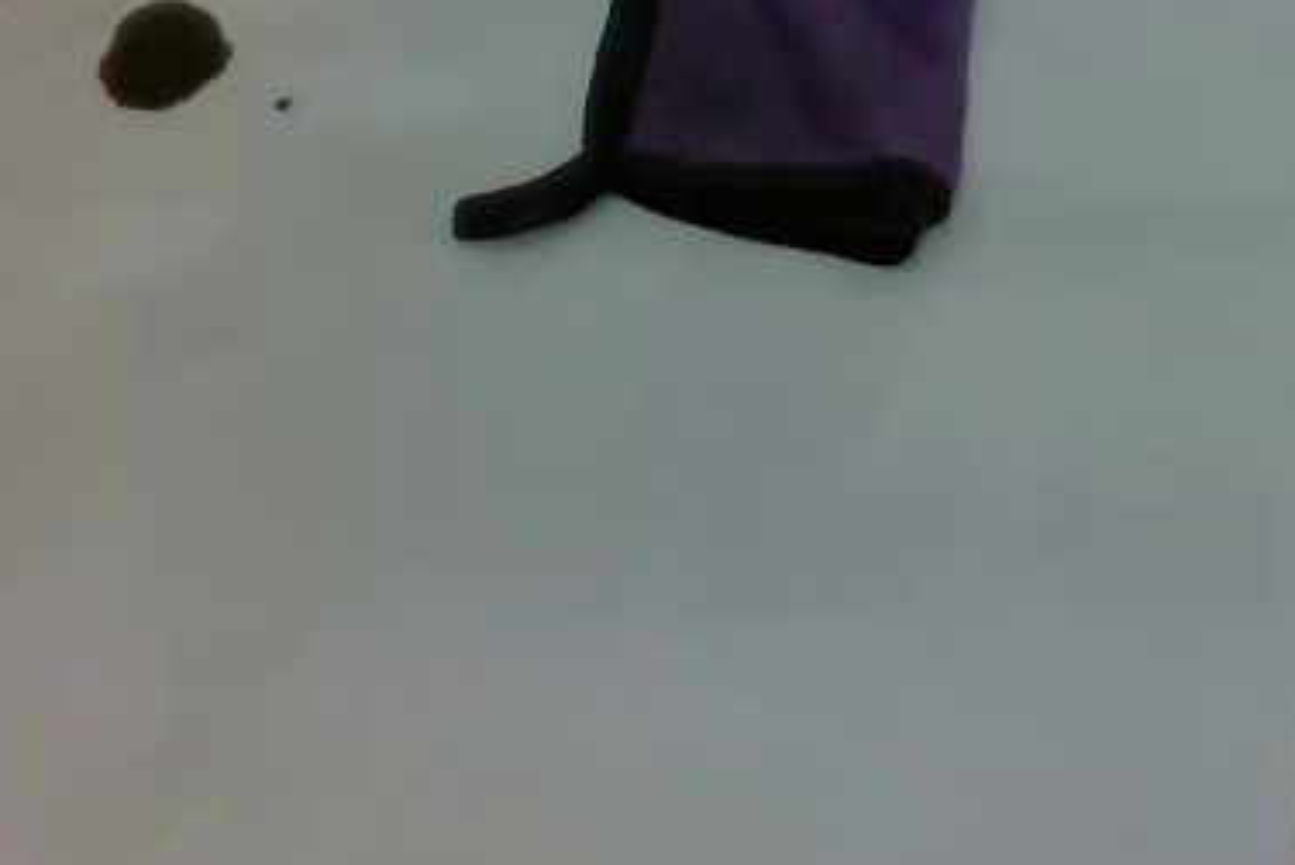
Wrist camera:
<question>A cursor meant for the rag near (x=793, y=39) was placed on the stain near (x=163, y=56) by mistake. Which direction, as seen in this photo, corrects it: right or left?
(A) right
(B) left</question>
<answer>(A) right</answer>
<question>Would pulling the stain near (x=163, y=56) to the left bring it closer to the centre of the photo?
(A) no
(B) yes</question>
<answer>(A) no</answer>
